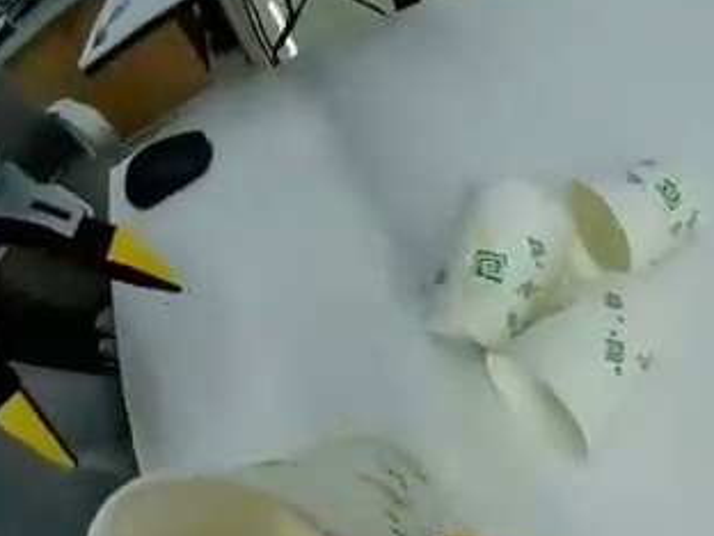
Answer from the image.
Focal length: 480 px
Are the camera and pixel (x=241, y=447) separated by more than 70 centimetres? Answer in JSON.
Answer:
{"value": false}
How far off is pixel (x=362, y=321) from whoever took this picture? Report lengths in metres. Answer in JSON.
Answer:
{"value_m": 0.312}
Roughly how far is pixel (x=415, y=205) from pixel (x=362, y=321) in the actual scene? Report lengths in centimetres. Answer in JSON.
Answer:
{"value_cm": 9.5}
